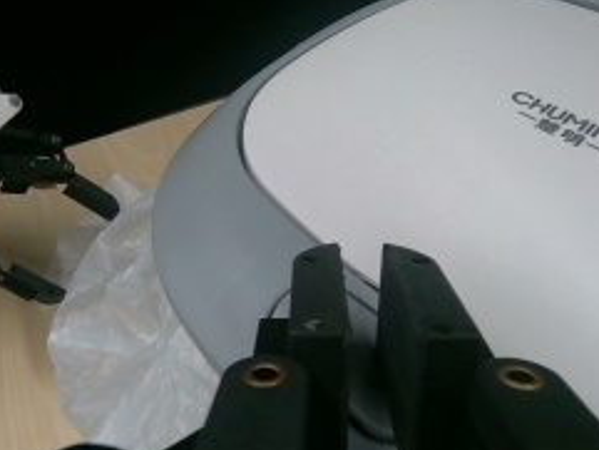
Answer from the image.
5 cm — is the point at (190, 339) closer than that to the camera? (yes/no)

no

7 cm — is the bin lid near (553, 187) closer than that to the camera? (yes/no)

no

150 cm — is the point at (180, 63) closer than that to the camera? (yes/no)

yes

25 cm — is the point at (520, 162) closer than that to the camera? (yes/no)

yes

